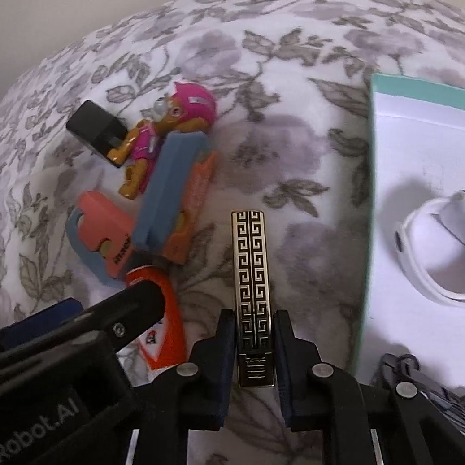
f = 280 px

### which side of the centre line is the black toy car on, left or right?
right

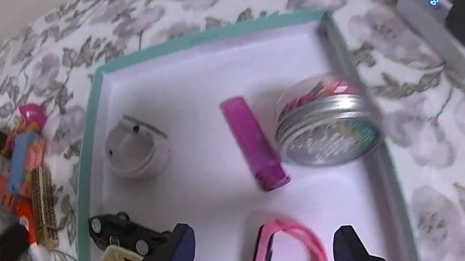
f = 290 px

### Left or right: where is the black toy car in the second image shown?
left

